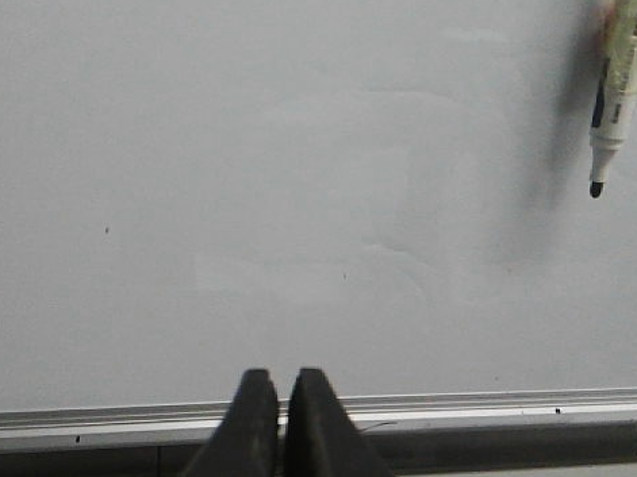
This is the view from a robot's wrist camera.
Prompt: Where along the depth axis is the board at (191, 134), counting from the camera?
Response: Roughly 26.8 centimetres.

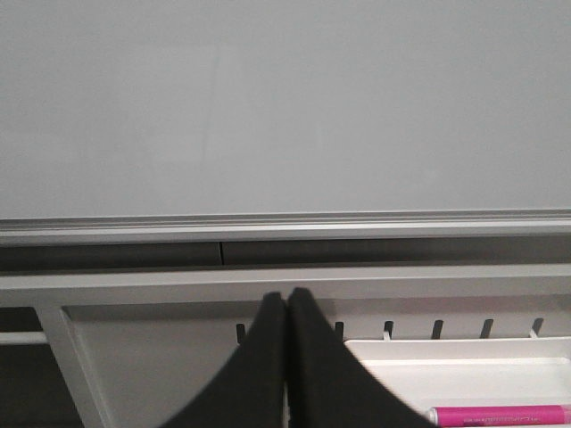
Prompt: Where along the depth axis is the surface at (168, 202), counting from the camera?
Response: Roughly 28.7 centimetres.

